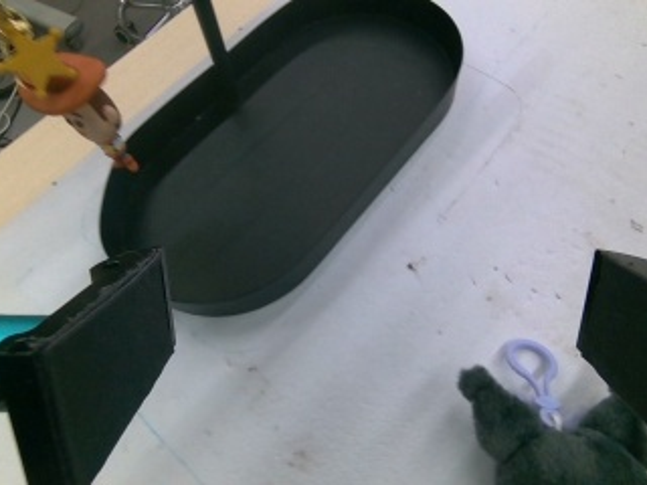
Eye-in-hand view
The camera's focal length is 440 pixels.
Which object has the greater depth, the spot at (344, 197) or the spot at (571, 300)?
the spot at (344, 197)

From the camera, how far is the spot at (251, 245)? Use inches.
approx. 11.4 in

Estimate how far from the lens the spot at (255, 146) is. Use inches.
approx. 12.7 in

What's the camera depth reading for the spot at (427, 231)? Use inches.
approx. 11.2 in

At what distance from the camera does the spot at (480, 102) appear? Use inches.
approx. 12.8 in

